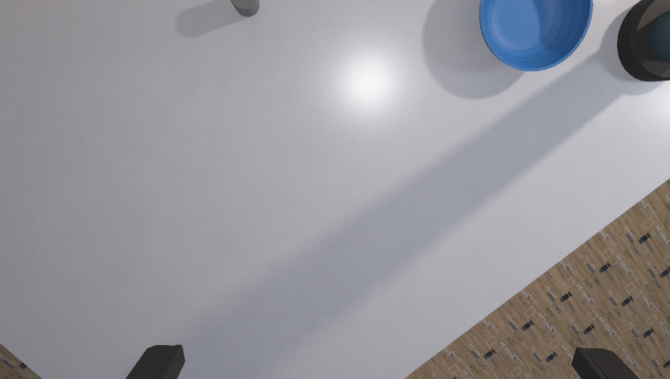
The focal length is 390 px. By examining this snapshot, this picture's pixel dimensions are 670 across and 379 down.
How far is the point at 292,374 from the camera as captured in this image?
0.455 meters

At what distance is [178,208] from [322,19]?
0.244 metres

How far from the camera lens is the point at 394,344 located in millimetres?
459

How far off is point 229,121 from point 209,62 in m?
0.060

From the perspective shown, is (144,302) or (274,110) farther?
(144,302)

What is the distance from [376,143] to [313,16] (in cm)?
14.1

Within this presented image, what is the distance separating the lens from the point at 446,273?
447 millimetres

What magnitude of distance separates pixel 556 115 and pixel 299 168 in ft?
0.941

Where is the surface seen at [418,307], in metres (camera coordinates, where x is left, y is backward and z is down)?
(-0.098, -0.452, 0.139)

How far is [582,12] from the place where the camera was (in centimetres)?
37.9

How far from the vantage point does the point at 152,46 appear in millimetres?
372

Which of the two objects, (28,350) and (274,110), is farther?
(28,350)

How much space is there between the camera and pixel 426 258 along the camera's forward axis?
1.446 feet

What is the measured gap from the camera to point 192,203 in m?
0.405

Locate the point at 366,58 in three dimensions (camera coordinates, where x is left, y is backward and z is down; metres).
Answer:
(-0.033, -0.392, -0.133)

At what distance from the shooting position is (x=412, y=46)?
0.394 meters
